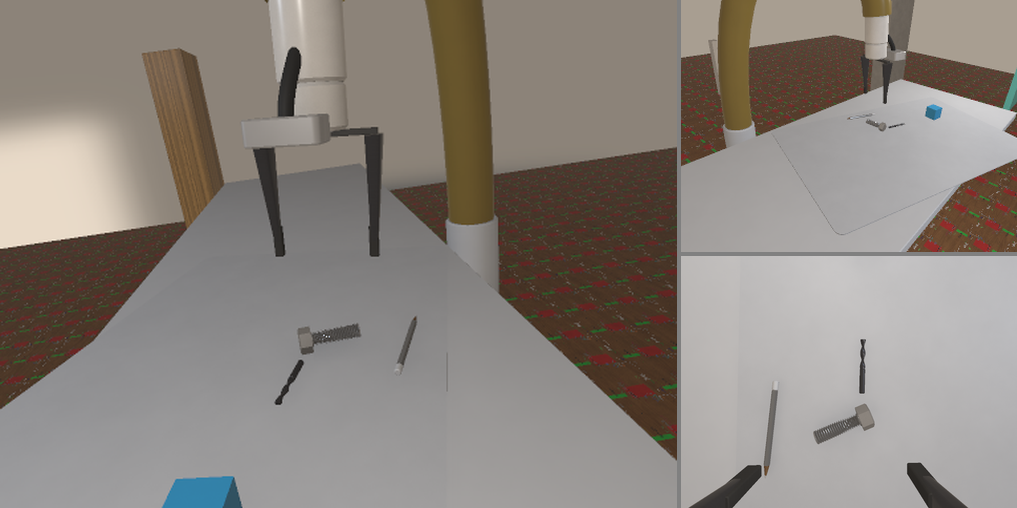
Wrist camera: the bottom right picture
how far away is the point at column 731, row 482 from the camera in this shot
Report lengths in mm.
I'd say 94 millimeters.
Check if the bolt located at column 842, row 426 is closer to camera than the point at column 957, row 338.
Yes
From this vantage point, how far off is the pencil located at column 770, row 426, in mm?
About 207 millimeters.
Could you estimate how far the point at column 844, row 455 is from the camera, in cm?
Approximately 21.6 centimeters.
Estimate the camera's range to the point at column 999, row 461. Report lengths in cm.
Close to 22.6 centimeters.
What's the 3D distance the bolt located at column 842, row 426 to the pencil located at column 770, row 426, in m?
Best guess: 0.082 meters.
